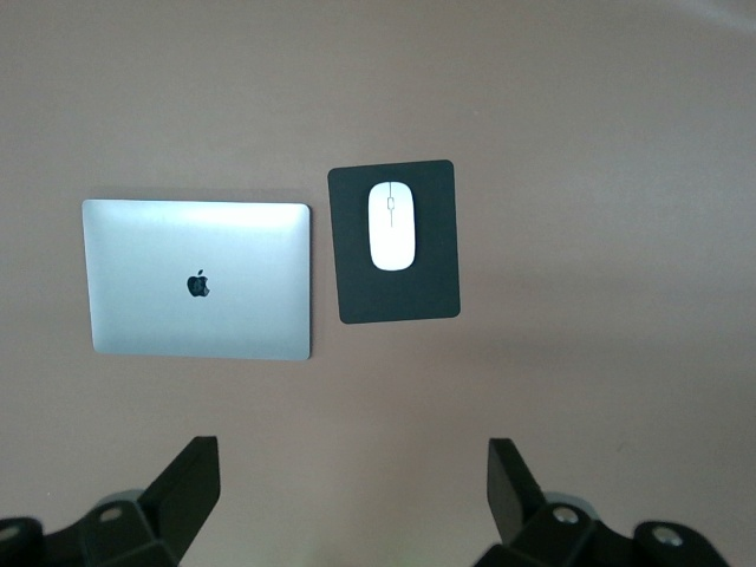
In this image, is the mouse narrower than 0.02 metres?
no
